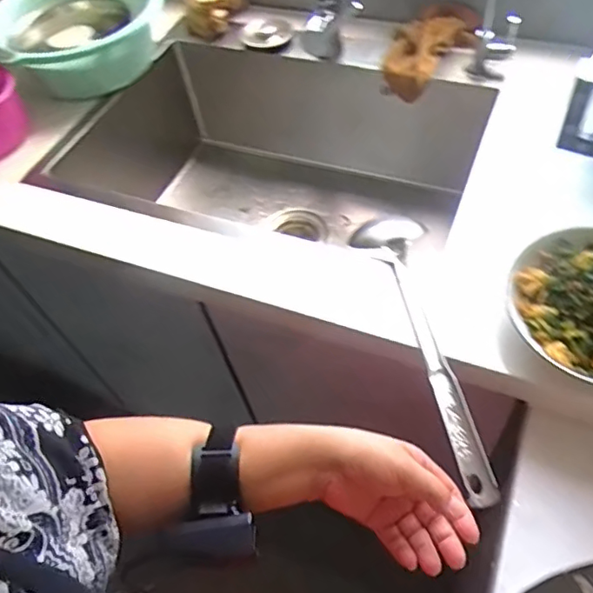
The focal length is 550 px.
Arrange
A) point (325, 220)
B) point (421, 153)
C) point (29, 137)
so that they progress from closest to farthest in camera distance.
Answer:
1. point (29, 137)
2. point (325, 220)
3. point (421, 153)

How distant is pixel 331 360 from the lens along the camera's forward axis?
0.64m

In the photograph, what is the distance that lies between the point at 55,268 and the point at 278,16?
53.7 centimetres

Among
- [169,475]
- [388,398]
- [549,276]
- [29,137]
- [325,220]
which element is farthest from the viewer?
[325,220]

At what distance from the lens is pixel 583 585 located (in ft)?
1.37

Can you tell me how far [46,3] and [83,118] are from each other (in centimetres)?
25.4

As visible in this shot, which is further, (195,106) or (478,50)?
(195,106)

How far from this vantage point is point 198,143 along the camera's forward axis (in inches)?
41.75

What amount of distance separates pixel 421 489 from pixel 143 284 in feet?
1.39

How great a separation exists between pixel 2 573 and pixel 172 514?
0.692 ft

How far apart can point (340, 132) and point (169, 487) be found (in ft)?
3.13

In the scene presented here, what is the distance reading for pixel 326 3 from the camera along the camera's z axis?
2.616 ft

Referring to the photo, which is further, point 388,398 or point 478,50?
point 478,50

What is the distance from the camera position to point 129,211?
699 millimetres

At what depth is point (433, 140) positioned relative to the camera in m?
1.23

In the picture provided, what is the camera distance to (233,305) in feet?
2.05

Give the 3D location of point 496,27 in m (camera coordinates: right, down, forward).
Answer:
(0.273, -0.368, 0.744)

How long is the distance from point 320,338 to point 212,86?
0.57 m

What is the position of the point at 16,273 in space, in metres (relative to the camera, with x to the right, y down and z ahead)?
(-0.420, -0.035, 0.849)

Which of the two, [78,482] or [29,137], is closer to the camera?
[78,482]

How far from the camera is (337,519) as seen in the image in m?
2.31

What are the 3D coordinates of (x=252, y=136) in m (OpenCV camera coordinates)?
(-0.090, -0.329, 1.144)

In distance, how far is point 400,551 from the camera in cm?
43.3
